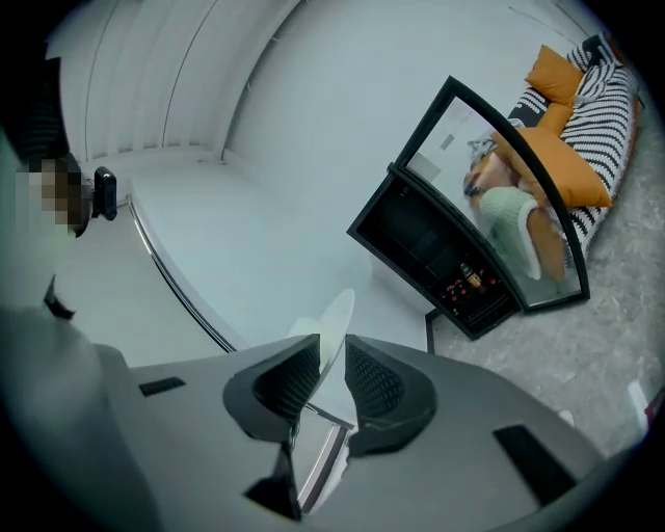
[request] What distance separates the spot at (222, 274) from the camera, in mm?
[reply] 597 mm.
[request] What distance separates the spot at (216, 183) from the camera, in mm?
[reply] 1026 mm.
[request] What distance separates the spot at (312, 151) from the camera, in mm?
[reply] 1040 mm.
